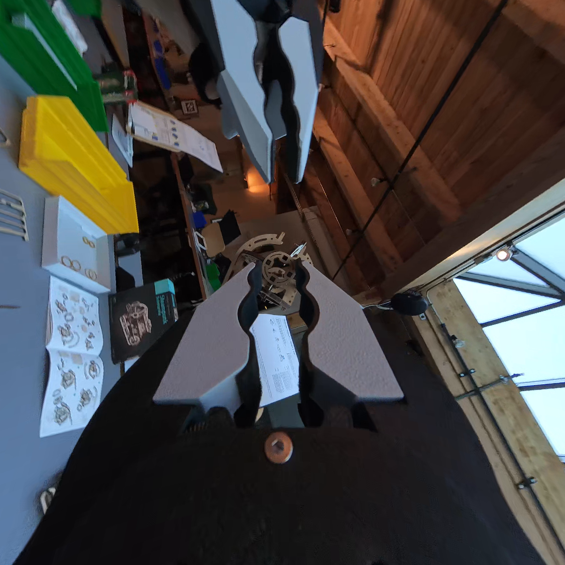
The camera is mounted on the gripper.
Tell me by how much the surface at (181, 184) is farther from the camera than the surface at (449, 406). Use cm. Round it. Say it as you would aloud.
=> two hundred forty-three centimetres
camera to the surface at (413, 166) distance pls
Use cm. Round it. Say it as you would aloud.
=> two hundred fifty-nine centimetres
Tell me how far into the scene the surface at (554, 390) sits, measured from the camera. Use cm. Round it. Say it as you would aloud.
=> two hundred eighty-two centimetres
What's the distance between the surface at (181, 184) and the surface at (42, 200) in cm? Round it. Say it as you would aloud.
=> two hundred nineteen centimetres
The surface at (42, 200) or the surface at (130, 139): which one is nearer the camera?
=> the surface at (42, 200)
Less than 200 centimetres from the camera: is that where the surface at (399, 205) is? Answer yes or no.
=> no
